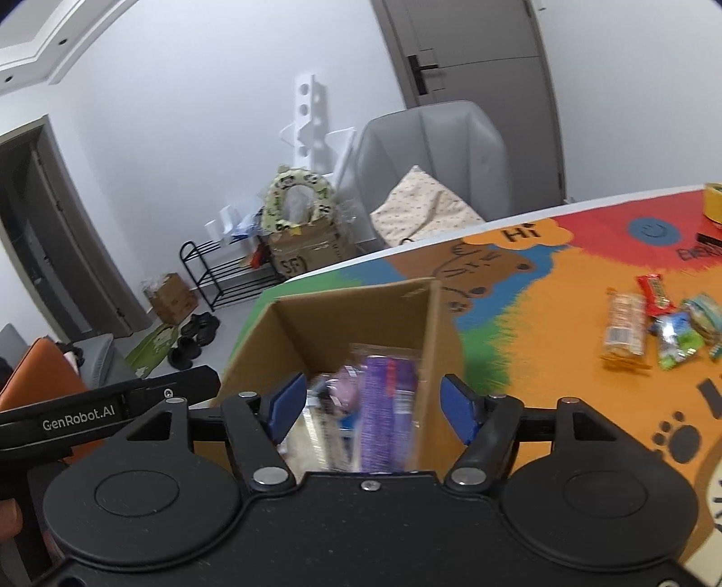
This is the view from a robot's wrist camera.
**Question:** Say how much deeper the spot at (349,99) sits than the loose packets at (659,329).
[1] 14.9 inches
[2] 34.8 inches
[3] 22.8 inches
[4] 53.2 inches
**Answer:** 4

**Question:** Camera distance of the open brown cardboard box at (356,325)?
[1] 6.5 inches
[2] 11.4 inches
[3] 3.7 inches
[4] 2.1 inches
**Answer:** 2

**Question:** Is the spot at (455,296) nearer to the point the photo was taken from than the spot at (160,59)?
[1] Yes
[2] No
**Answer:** 1

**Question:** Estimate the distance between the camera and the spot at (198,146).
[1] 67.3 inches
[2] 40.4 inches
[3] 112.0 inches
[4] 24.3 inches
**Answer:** 1

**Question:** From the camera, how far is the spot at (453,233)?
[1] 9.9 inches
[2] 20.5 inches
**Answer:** 2

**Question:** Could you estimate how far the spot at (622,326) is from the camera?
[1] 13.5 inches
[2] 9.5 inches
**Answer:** 2

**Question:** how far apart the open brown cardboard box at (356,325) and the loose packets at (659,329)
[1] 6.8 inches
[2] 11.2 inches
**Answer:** 2

